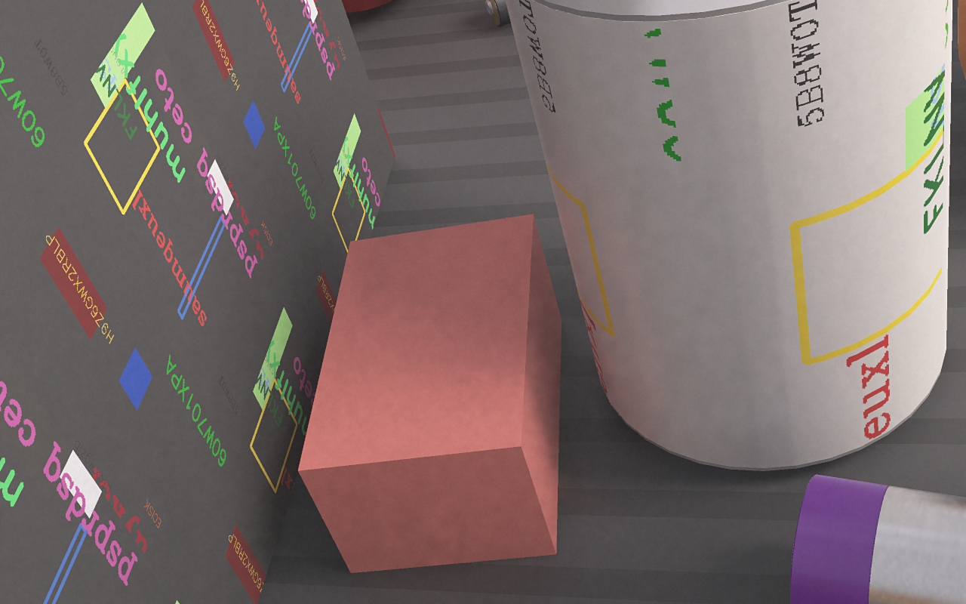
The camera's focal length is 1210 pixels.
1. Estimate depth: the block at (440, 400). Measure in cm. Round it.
23
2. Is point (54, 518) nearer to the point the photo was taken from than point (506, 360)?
yep
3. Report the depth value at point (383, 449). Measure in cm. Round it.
23
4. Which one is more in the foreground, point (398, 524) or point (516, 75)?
point (398, 524)
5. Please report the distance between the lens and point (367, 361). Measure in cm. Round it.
25
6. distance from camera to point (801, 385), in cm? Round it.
22
